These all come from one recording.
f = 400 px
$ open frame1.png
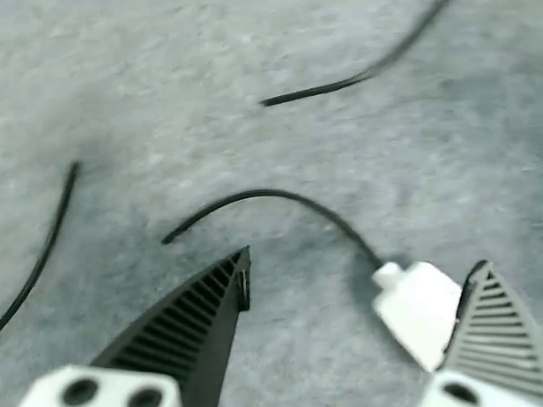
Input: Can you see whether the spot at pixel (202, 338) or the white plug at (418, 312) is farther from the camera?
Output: The more distant is the white plug at (418, 312).
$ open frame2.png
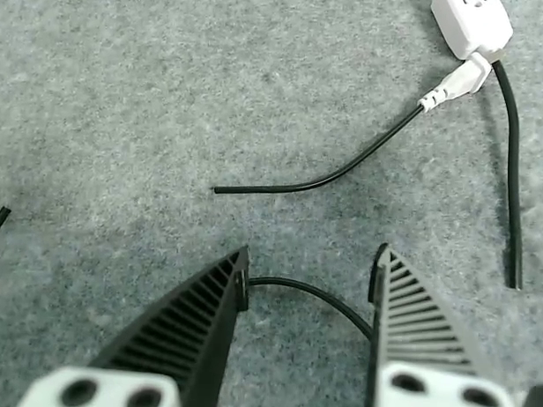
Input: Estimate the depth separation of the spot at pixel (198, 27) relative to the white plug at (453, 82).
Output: 42 millimeters farther.
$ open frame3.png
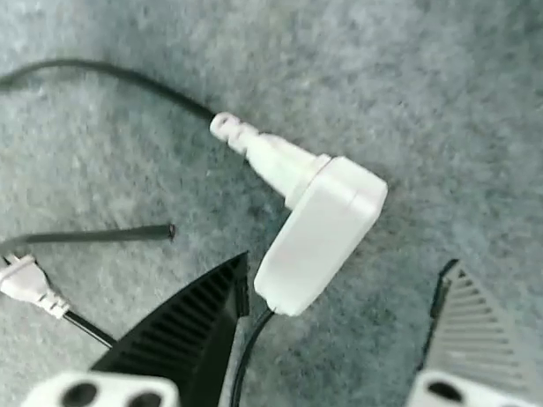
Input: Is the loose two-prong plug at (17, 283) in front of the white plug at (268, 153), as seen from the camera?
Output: no
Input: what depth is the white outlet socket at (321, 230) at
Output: Depth: 111 millimeters.
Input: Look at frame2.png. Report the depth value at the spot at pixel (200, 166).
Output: 217 millimeters, roughly.
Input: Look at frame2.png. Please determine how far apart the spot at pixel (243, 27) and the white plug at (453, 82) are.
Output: They're about 130 millimeters apart.
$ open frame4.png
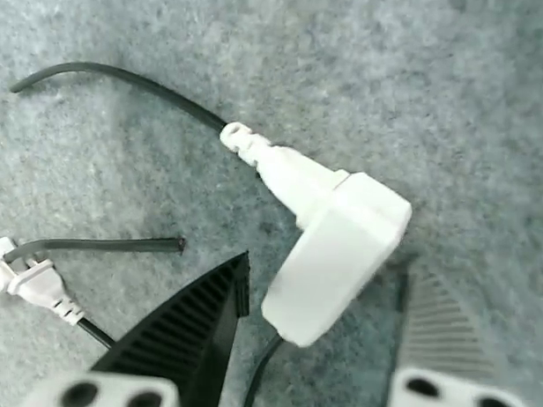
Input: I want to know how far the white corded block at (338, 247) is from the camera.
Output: Around 104 millimeters.
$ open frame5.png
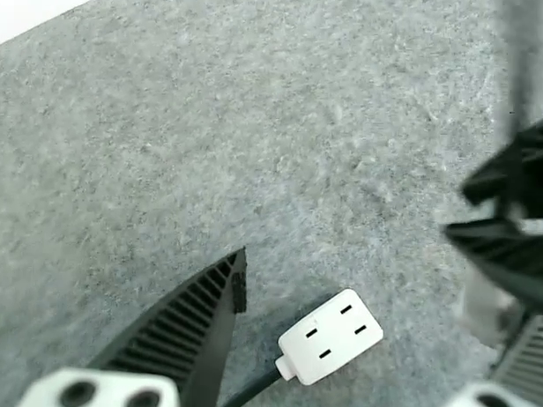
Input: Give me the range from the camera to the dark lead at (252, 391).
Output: I'd say 213 millimeters.
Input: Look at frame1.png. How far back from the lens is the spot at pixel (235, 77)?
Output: Close to 210 millimeters.
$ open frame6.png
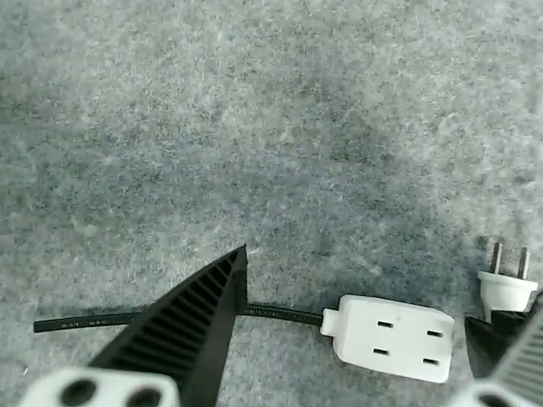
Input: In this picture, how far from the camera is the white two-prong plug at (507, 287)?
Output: Its depth is about 192 millimeters.
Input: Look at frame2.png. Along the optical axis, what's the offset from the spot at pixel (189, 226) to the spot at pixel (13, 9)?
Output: Something like 68 millimeters.
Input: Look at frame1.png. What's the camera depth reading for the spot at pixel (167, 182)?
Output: It's about 209 millimeters away.
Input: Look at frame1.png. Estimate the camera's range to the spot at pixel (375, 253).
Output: Somewhere near 177 millimeters.
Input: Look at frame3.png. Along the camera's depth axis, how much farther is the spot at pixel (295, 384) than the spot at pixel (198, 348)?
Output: The spot at pixel (295, 384) is farther by 84 millimeters.
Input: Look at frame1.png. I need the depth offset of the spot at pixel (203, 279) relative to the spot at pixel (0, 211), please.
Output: I'd say -119 millimeters.
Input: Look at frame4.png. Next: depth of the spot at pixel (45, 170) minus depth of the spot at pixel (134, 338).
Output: The spot at pixel (45, 170) is farther by 120 millimeters.
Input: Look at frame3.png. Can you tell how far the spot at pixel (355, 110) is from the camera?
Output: I'd estimate 125 millimeters.
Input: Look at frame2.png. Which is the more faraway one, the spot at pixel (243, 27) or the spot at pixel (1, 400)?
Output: The more distant is the spot at pixel (243, 27).
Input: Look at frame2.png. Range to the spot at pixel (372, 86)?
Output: That's 232 millimeters.
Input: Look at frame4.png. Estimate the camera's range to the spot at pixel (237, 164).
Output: About 147 millimeters.
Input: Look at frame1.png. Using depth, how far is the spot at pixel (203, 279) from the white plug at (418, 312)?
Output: Just about 94 millimeters.
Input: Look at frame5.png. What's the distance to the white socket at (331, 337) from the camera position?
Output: About 202 millimeters.
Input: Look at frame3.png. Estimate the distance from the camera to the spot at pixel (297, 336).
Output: Maybe 166 millimeters.
